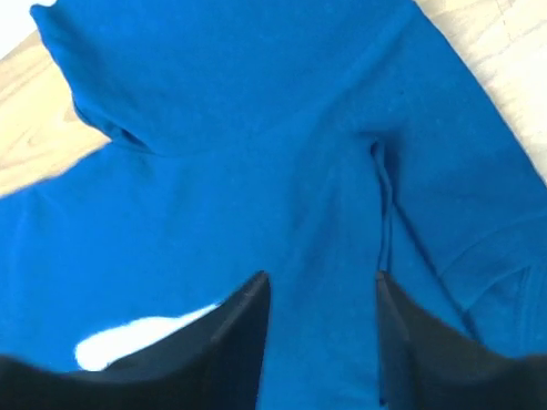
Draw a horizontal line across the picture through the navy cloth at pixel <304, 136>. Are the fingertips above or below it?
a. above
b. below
b
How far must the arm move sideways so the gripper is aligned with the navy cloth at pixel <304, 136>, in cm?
left 1.2 centimetres
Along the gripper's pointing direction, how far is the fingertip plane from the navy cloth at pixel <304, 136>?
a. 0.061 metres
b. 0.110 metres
b
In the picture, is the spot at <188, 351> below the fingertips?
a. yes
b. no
a
